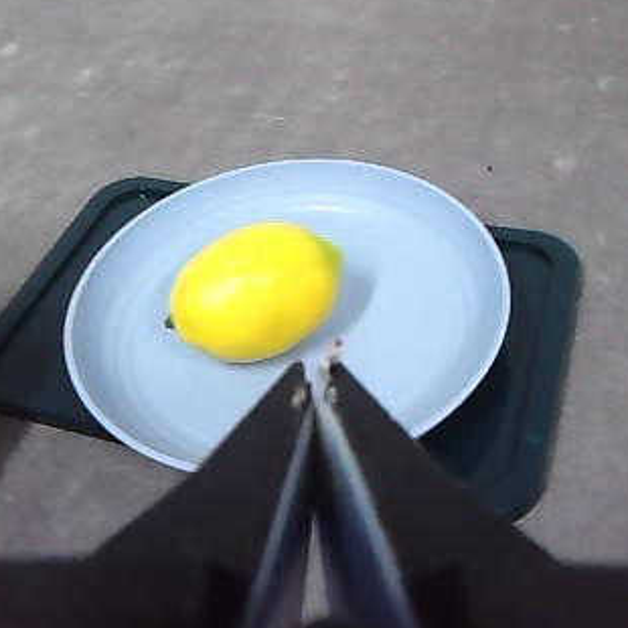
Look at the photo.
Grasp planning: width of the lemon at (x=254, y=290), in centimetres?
7.0 centimetres
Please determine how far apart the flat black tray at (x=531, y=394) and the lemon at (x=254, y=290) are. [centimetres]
12.6 centimetres
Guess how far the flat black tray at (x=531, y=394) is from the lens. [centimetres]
38.8 centimetres
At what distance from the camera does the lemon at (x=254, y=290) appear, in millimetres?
380 millimetres
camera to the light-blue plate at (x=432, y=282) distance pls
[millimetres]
433 millimetres
